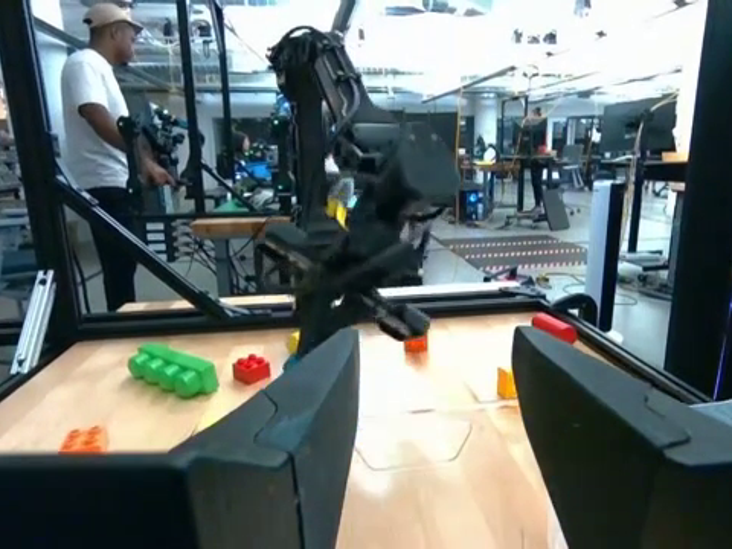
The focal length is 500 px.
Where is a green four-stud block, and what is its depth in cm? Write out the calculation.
Position in the image: (165, 366)
Endpoints: (167, 390), (180, 353)
Size in pixels = √((180 − 167)² + (390 − 353)²) = 39 px
Actual size ≈ 4.8 cm
Distance from the camera = focal length × actual size ÷ size in pixels = 500 × 4.8 ÷ 39 = 61.5 cm
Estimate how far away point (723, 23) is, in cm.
164.3
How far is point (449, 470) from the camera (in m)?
0.407
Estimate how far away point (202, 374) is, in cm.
57.6
